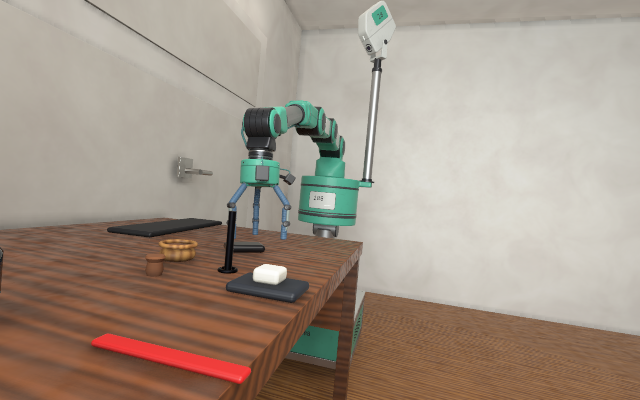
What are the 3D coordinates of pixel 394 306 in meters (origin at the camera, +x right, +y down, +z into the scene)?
(0.653, 0.933, 2.825)

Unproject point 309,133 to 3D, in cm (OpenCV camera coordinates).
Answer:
(-4.2, -26.8, 130.1)

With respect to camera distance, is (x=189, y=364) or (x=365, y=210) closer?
(x=189, y=364)

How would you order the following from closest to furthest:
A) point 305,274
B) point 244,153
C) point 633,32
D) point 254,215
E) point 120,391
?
point 120,391, point 305,274, point 254,215, point 244,153, point 633,32

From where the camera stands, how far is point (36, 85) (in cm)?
97.7

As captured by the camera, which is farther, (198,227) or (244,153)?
(244,153)

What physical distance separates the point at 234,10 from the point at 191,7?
46.7cm

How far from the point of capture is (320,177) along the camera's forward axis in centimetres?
173.8

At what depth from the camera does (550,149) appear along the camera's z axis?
279.7cm

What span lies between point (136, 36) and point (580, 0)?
10.306 ft

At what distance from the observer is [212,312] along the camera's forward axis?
46.6 cm

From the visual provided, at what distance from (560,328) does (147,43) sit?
345.4 cm

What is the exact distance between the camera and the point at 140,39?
1.34 metres

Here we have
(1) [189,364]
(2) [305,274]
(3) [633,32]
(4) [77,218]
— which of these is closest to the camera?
(1) [189,364]

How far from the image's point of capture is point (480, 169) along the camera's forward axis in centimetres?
293.4

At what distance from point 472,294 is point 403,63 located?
2.26m

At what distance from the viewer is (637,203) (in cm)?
264.3

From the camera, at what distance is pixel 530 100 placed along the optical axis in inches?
111.59

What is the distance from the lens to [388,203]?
3.14 metres

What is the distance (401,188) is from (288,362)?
1931 millimetres

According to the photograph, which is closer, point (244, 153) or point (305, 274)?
point (305, 274)

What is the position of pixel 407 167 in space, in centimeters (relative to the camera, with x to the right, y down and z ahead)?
(83.9, -31.2, 309.2)

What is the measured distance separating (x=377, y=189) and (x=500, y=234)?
1165 millimetres
